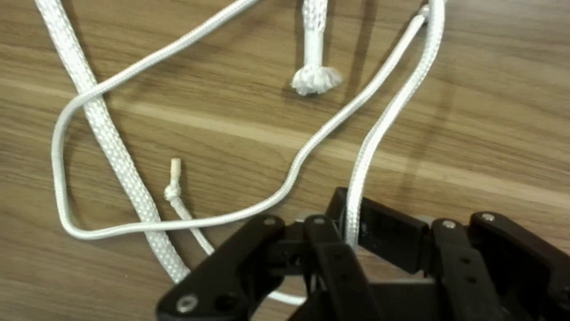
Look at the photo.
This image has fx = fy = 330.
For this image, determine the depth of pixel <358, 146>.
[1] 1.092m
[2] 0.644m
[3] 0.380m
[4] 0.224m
4
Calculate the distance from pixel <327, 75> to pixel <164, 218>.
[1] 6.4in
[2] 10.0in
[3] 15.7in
1
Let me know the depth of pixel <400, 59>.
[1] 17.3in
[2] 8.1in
2
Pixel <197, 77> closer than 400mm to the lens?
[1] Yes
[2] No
1
